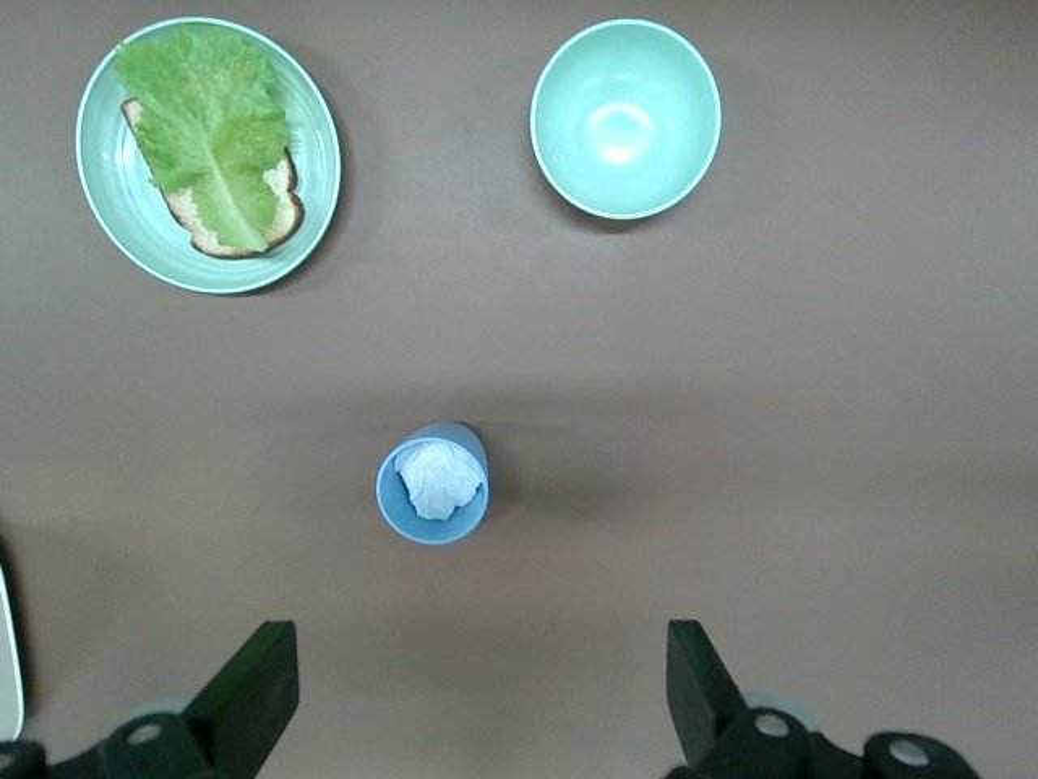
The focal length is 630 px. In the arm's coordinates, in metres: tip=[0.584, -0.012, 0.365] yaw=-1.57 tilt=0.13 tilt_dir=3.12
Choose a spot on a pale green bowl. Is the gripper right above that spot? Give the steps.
Pale green bowl: pixel (626, 119)
Where the gripper would land: (512, 375)
Offset right in the image: about 0.092 m
Offset up in the image: about 0.199 m
Image right, in the arm's axes = (cos(yaw), sin(yaw)) = (cos(-1.57), sin(-1.57)) = (0.001, -1.000)
Image up, in the arm's axes = (-sin(yaw), cos(yaw)) = (1.000, 0.001)
Move = offset right * image right + offset up * image up = 0.092 * (0.001, -1.000) + 0.199 * (1.000, 0.001) = (0.199, -0.092) m
Goal = tip + move = (0.584, -0.012) + (0.199, -0.092) = (0.783, -0.104) m
Distance to move = sqrt(0.199^2 + (-0.092)^2) = 0.219 m
Lined up (within 0.02 m)? 0.219 >= 0.02, so no
